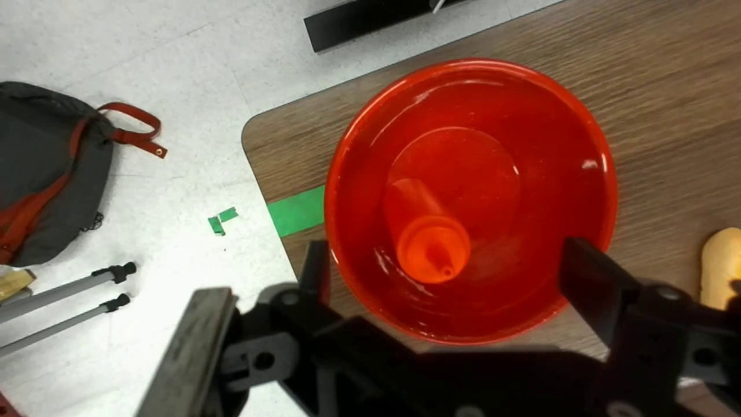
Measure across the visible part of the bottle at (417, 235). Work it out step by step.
Physical size ≈ 3.2 cm
Edges: (396, 255), (446, 209)
Size in pixels = √((446 − 396)² + (255 − 209)²) = 68 px
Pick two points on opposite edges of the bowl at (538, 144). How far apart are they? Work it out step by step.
Physical size ≈ 14.9 cm
Edges: (383, 320), (554, 81)
Size in pixels = √((554 − 383)² + (320 − 81)²) = 294 px
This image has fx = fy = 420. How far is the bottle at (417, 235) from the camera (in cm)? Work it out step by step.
Distance = focal length × physical size ÷ size in pixels = 420 × 3.2 ÷ 68 = 19.8 cm
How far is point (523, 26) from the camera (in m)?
0.263
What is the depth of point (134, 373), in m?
1.074
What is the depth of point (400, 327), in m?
0.217
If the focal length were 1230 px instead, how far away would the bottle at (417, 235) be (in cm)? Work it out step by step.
Distance = focal length × physical size ÷ size in pixels = 1230 × 3.2 ÷ 68 = 57.9 cm
